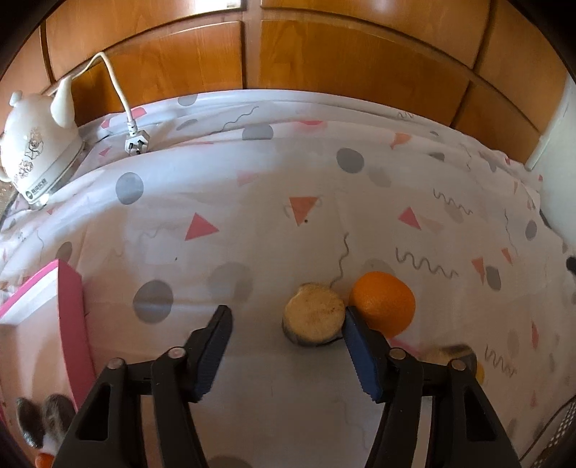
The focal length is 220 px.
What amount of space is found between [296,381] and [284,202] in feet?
0.431

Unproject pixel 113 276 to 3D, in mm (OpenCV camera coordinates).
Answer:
(-129, 19, 128)

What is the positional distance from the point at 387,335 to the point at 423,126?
35.7 centimetres

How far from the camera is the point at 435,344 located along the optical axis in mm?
122

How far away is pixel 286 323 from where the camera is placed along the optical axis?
11.0cm

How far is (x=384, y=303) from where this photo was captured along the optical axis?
0.106m

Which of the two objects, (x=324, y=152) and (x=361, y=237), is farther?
(x=324, y=152)

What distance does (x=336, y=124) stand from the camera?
197 mm

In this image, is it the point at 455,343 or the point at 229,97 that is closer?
the point at 455,343

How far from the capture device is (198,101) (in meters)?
0.242

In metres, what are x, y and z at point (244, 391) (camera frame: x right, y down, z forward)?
(-0.023, 0.077, 0.102)

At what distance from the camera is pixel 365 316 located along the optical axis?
0.109 m

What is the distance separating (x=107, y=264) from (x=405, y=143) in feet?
1.049

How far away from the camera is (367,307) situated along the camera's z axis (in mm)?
109

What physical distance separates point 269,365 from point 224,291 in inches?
2.09

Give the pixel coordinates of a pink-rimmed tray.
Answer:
(70, 306)

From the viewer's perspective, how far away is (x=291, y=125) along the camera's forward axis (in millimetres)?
192

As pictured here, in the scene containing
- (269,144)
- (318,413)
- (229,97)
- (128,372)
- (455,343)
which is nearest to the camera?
(128,372)

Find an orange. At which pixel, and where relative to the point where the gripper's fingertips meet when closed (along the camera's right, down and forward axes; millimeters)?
(383, 306), offset (51, -6, -25)

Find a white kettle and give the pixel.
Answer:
(36, 151)
